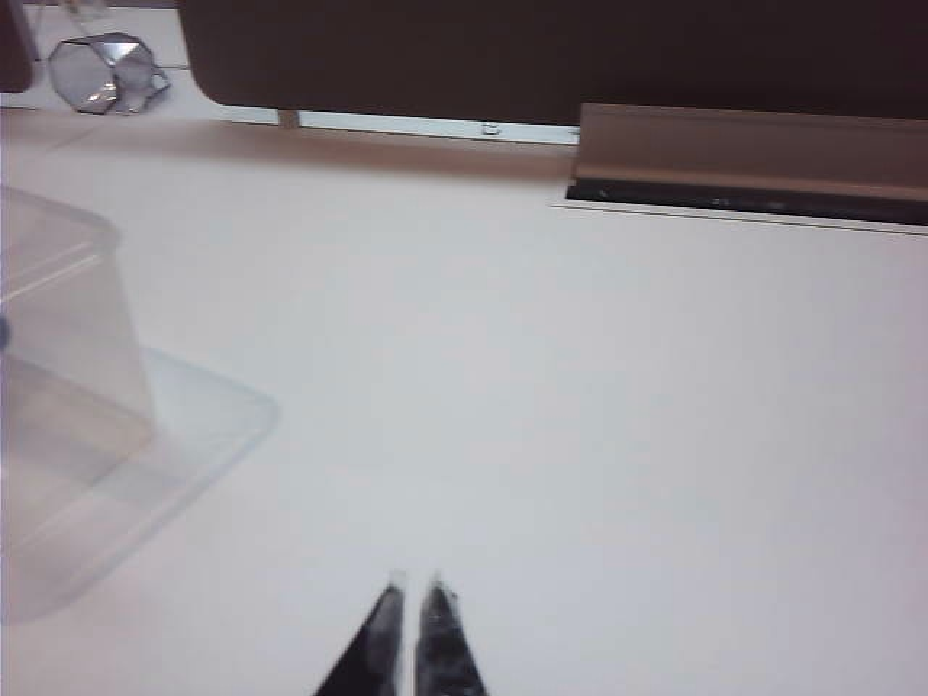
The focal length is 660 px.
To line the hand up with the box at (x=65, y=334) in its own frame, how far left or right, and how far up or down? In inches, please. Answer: 6.1 inches to the left; 2.1 inches down
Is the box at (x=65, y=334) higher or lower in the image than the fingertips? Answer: higher
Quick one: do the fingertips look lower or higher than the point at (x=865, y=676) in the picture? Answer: higher
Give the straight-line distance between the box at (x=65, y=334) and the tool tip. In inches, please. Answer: 9.1 inches
